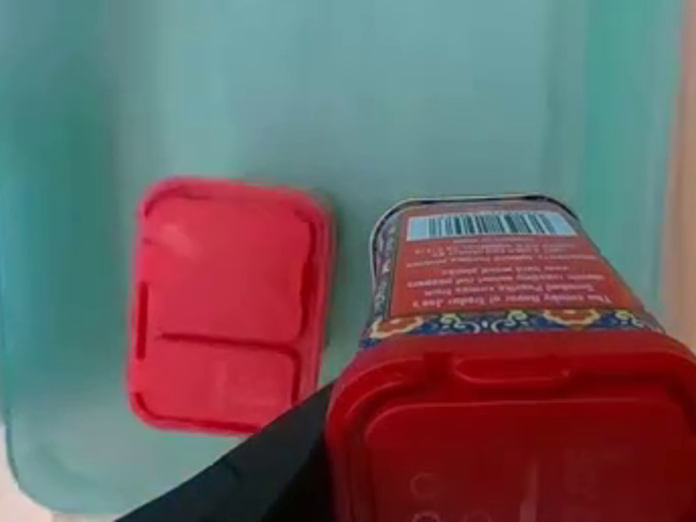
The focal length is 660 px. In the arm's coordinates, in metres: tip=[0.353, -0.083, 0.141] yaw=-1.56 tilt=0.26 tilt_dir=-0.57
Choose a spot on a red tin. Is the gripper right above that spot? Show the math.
Red tin: pixel (512, 436)
Where the gripper would land: (505, 416)
Gap right in the image: about -0.007 m
Gap up in the image: about 0.008 m, after correcting for the viewing angle (in raw pixels, the point is below the landing spot)
Image right, in the arm's axes = (cos(yaw), sin(yaw)) = (cos(-1.56), sin(-1.56)) = (0.011, -1.000)
Image up, in the arm's axes = (-sin(yaw), cos(yaw)) = (1.000, 0.011)
Move = gap right * image right + gap up * image up = -0.007 * (0.011, -1.000) + 0.008 * (1.000, 0.011) = (0.008, 0.007) m
Target = tip + move = (0.353, -0.083) + (0.008, 0.007) = (0.361, -0.076) m
Length of the move = sqrt(0.008^2 + 0.007^2) = 0.011 m
Lined up (within 0.02 m)? 0.011 < 0.02, so yes
